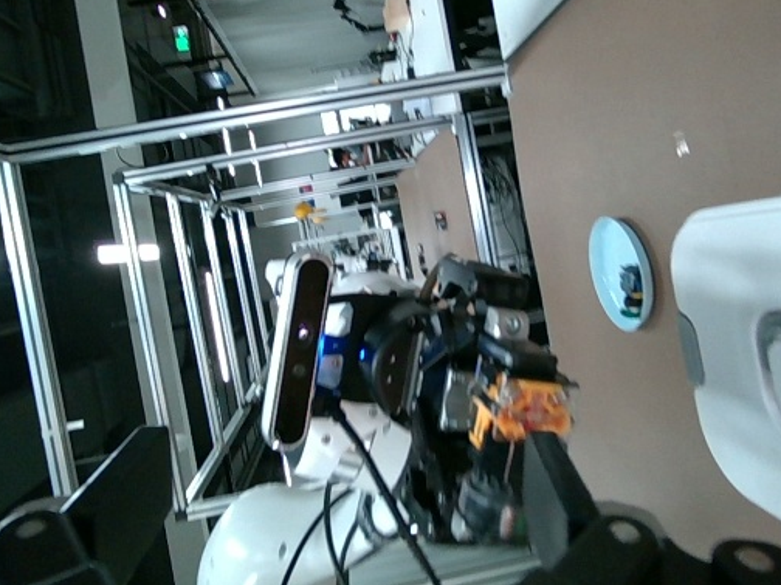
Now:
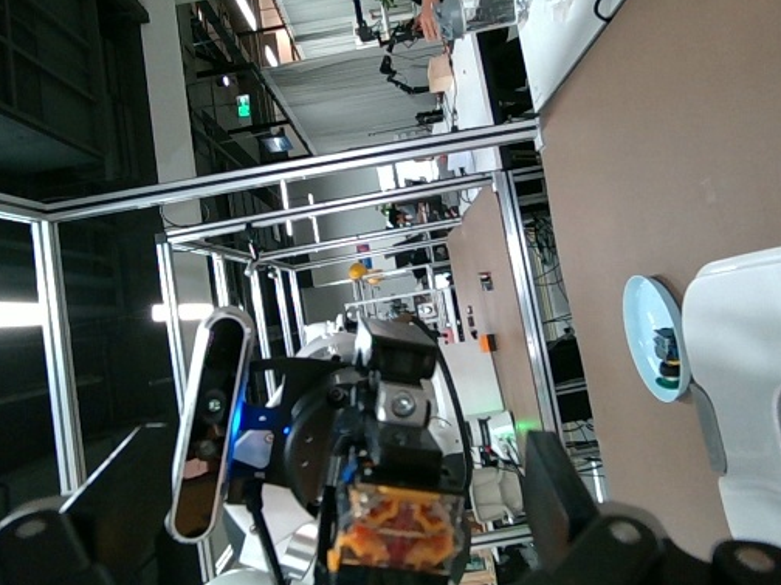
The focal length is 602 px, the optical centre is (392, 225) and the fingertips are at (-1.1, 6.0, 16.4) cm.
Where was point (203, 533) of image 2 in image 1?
[299, 439]
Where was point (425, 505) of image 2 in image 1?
[550, 394]
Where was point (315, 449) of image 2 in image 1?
[397, 368]
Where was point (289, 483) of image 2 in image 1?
[371, 397]
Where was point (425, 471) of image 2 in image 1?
[546, 370]
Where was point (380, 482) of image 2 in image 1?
[518, 379]
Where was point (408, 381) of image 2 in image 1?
[510, 306]
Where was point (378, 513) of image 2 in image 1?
[518, 401]
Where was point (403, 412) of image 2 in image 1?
[513, 330]
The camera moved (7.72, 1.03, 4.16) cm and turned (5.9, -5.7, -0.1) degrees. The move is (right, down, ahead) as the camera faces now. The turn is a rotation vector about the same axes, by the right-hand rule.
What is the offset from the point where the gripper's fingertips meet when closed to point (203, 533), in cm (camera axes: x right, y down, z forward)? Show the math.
Match in image 1: (299, 439)
Lens distortion: small
Without the rotation = (299, 439) rotated by (-5.9, 5.7, 0.1) degrees = (357, 509)
Disparity in x = 357 − 203 = 154 px
Pixels from centre = 357 − 392 = -35 px
Depth = (focal length × move right − pixels from centre × move ahead) / disparity = (602 × 7.72 − (-35) × 4.16) / 154 = (4647.44 − (-145.6)) / 154 = 4793.04 / 154 = 31.1 cm
Right of the camera ≈ -9.9 cm
Down from the camera ≈ 16.1 cm
From the fingertips = (right, down, depth) − fingertips = (-9.9, 16.1, 31.1) − (-1.1, 6.0, 16.4) = (-8.8, 10.1, 14.7) cm
Would closing now pinch that exact spot? no
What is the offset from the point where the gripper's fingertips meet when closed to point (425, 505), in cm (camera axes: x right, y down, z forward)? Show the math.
Match in image 1: (550, 394)
Lens distortion: small
Without the rotation = (550, 394) rotated by (-5.9, 5.7, 0.1) degrees = (623, 470)
Disparity in x = 623 − 425 = 198 px
Pixels from centre = 623 − 392 = 231 px
Depth = (focal length × move right − pixels from centre × move ahead) / disparity = (602 × 7.72 − 231 × 4.16) / 198 = (4647.44 − 960.96) / 198 = 3686.48 / 198 = 18.6 cm
Right of the camera = (x − centre x) × depth / focal length = (425 − 392) × 18.6 / 602 = 1.0 cm
Down from the camera = (y − centre y) × depth / focal length = (505 − 225) × 18.6 / 602 = 8.7 cm
From the fingertips = (right, down, depth) − fingertips = (1.0, 8.7, 18.6) − (-1.1, 6.0, 16.4) = (2.1, 2.7, 2.2) cm
Would closing now pinch that exact spot? no
